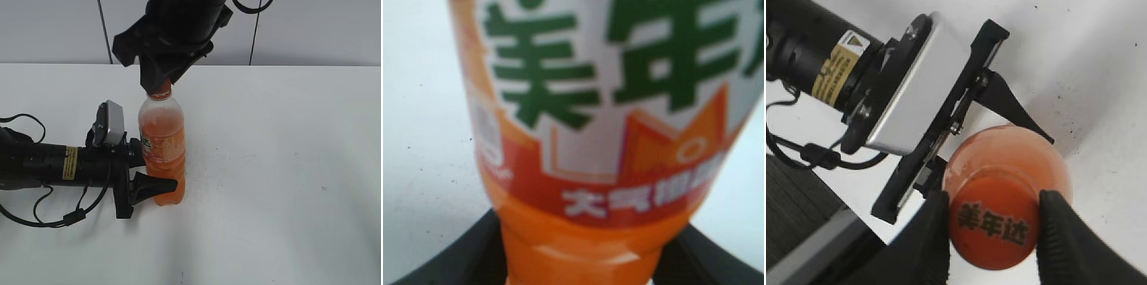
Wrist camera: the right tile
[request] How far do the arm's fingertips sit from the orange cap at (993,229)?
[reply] approx. 0.007 meters
